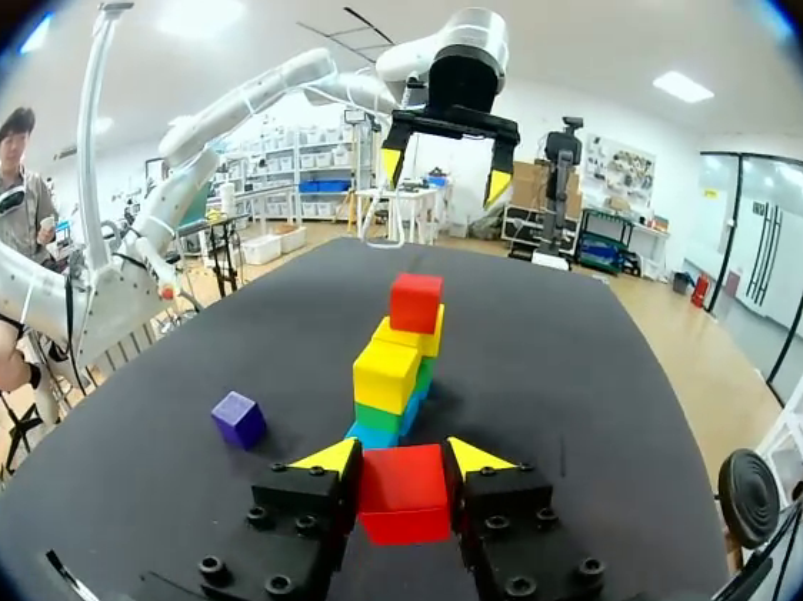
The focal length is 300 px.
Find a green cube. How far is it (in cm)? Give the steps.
Location: (370, 417)
Edges: (356, 413), (399, 425)
Span in pixels = √((399 - 356)² + (425 - 413)²) = 45 px
Real span ≈ 2.9 cm
Depth = focal length × real span / span in pixels = 300 × 2.9 / 45 = 19.3 cm
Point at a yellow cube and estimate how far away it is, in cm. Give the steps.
Location: (386, 364)
Edges: (373, 408), (394, 342)
Span in pixels = √((394 - 373)² + (408 - 342)²) = 69 px
Real span ≈ 4.1 cm
Depth = focal length × real span / span in pixels = 300 × 4.1 / 69 = 17.8 cm
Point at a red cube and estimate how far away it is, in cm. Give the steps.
Location: (415, 300)
Edges: (390, 300), (438, 306)
Span in pixels = √((438 - 390)² + (306 - 300)²) = 48 px
Real span ≈ 3.0 cm
Depth = focal length × real span / span in pixels = 300 × 3.0 / 48 = 18.8 cm
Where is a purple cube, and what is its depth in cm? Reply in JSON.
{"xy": [237, 414], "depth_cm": 19.4}
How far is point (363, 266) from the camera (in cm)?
56.0
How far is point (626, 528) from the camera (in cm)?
14.5
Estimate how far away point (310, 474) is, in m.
0.071
